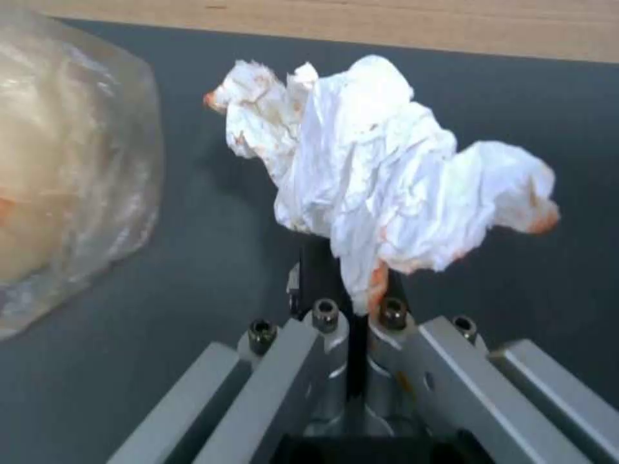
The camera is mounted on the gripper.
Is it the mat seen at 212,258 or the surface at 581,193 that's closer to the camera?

mat seen at 212,258

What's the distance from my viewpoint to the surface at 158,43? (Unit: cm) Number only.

17.2

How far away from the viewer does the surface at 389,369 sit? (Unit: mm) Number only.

94

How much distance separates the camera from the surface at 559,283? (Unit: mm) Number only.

118

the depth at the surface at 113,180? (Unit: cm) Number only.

10.6

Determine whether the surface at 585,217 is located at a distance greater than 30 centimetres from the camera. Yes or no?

No

